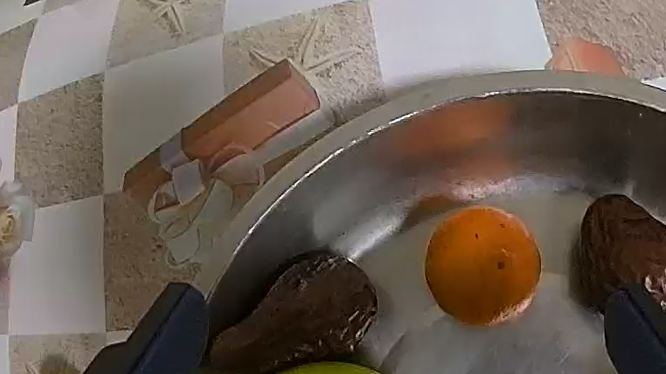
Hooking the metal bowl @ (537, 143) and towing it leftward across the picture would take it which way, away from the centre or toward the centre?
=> toward the centre
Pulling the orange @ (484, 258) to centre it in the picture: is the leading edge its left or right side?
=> left
